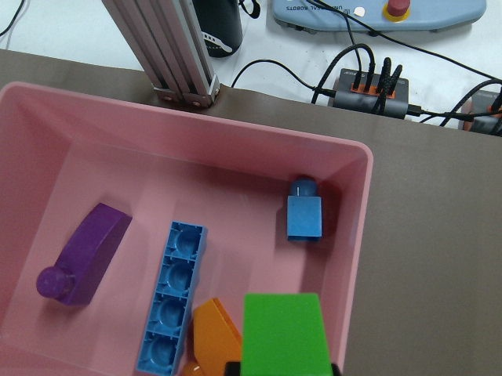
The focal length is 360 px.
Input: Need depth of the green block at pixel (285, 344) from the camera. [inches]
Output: around 5.4 in
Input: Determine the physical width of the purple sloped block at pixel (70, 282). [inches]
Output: around 1.8 in
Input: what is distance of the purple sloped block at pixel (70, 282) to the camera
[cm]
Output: around 32.2 cm
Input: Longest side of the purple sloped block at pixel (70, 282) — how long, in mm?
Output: around 96 mm
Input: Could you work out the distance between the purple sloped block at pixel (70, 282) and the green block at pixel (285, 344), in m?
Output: around 0.255 m
